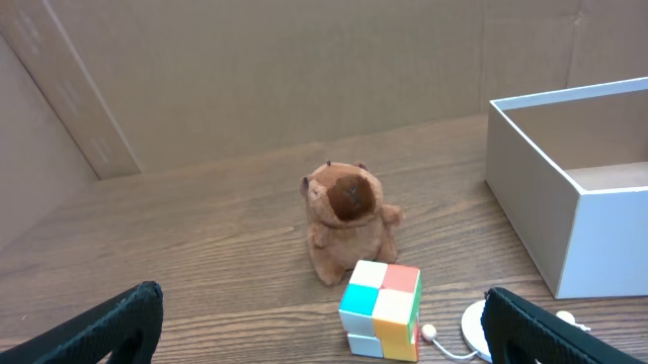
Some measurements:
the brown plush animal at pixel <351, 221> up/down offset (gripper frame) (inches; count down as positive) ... +3
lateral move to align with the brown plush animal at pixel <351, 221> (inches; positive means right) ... +1
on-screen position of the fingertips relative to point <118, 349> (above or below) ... above
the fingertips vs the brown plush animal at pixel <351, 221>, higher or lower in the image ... lower
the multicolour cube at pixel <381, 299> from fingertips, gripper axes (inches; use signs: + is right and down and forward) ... (+2, +4, +4)
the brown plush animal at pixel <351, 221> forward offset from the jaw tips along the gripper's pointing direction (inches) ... 6
